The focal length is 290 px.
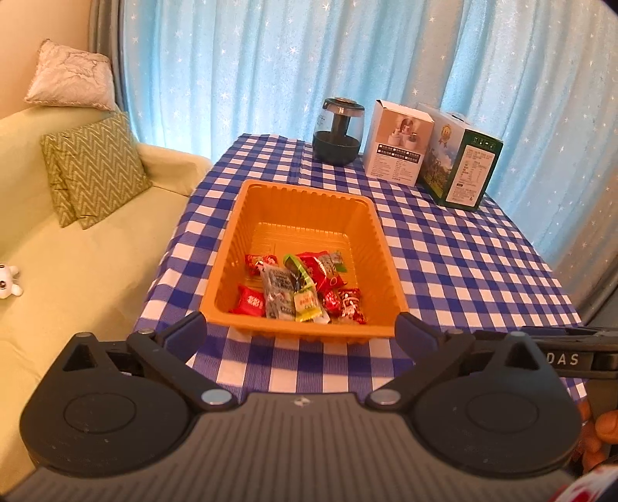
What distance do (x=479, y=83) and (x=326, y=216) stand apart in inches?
28.78

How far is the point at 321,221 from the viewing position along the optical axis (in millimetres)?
482

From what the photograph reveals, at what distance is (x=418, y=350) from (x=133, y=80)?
1.470 metres

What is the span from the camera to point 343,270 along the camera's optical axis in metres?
0.419

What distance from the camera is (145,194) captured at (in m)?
1.073

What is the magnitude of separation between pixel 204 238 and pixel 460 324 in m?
0.409

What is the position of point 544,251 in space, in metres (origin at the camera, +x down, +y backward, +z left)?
(0.032, -0.937, -1.074)

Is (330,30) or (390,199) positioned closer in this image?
(390,199)

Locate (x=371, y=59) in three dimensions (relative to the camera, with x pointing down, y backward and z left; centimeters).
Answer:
(-61.7, -79.9, -23.6)

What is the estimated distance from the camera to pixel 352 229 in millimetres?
479

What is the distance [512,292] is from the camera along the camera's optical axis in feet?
1.434

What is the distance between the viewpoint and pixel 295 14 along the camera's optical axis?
0.739 m

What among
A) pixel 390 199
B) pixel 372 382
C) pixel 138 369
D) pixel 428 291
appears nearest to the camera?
pixel 138 369

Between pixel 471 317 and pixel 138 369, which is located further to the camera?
pixel 471 317

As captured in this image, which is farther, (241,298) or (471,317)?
(471,317)

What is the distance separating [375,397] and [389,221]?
1.704 ft

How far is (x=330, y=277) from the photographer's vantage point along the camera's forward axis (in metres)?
0.375

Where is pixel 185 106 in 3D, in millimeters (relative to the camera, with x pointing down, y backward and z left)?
(-598, -1081, 500)

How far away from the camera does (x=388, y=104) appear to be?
2.045 ft

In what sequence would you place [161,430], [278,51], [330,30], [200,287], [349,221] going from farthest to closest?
1. [278,51]
2. [330,30]
3. [349,221]
4. [200,287]
5. [161,430]

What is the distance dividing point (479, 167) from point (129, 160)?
121.9cm

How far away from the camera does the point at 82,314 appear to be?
0.622 metres

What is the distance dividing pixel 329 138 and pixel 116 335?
2.579ft
